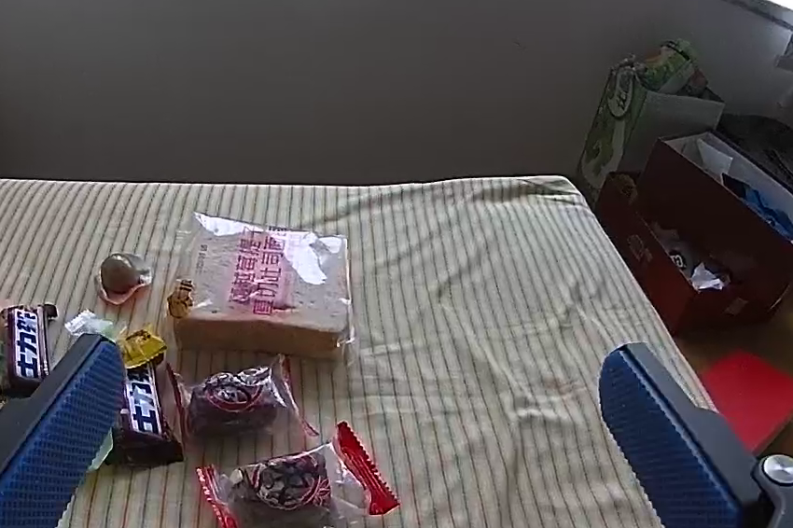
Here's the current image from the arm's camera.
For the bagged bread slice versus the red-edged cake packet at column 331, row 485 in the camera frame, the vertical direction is up.
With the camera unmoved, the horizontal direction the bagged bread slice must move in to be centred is right.
